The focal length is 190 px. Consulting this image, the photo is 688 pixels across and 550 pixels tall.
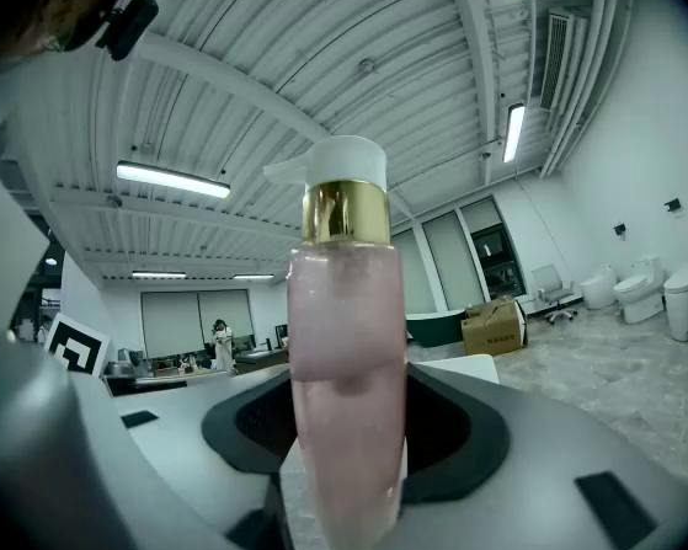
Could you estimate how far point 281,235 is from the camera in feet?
10.930

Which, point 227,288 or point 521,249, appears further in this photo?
point 227,288

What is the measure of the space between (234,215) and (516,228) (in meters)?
5.021

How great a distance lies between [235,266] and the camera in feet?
14.666

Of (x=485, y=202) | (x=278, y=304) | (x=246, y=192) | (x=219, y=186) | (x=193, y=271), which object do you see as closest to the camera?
(x=219, y=186)

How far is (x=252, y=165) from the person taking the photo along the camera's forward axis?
189.8cm

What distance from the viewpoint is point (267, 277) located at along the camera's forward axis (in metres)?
5.431

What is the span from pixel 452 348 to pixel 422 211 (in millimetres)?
2794

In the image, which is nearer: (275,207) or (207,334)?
(275,207)

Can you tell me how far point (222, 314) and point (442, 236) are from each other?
20.992 feet

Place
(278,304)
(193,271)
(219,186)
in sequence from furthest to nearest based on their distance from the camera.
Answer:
(278,304), (193,271), (219,186)

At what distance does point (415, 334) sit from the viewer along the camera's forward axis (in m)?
3.278

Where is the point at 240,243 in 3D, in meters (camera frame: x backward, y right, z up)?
(-3.675, -2.183, 0.675)

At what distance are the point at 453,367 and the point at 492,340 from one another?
55.72 inches

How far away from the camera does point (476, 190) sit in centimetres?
301.6

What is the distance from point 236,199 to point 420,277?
3.770m

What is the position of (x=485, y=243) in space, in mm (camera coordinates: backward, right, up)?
(-3195, 2873, 667)

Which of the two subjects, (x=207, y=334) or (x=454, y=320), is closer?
(x=454, y=320)

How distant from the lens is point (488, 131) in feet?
5.269

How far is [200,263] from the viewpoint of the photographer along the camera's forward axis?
3.745 m

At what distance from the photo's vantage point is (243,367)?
2277mm

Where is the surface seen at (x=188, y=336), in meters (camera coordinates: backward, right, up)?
(-4.310, -4.379, -1.701)

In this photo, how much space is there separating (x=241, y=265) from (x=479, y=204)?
5.778 metres
